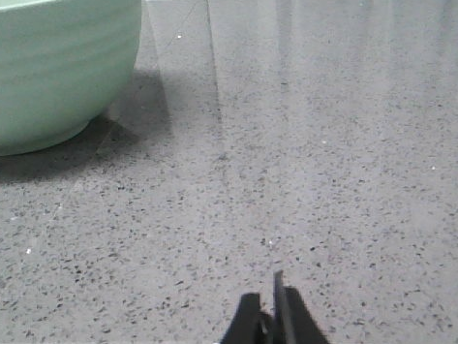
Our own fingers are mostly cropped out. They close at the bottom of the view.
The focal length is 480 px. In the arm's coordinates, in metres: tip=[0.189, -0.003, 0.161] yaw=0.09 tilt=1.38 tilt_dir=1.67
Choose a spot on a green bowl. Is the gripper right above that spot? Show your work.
Green bowl: at (46, 44)
Spot straight below the gripper: below the image
Error right in the image ≈ -0.112 m
Error up in the image ≈ 0.166 m
Image right, in the arm's axes = (cos(yaw), sin(yaw)) = (cos(0.09), sin(0.09)) = (0.996, 0.090)
Image up, in the arm's axes = (-sin(yaw), cos(yaw)) = (-0.090, 0.996)
Move = error right · image right + error up · image up = -0.112 · (0.996, 0.090) + 0.166 · (-0.090, 0.996) = (-0.126, 0.155) m
Target = tip + move = (0.189, -0.003) + (-0.126, 0.155) = (0.063, 0.152) m
Length of the move = √((-0.126)² + 0.155²) = 0.200 m
Lined up (within 0.02 m)? 0.200 ≥ 0.02, so no
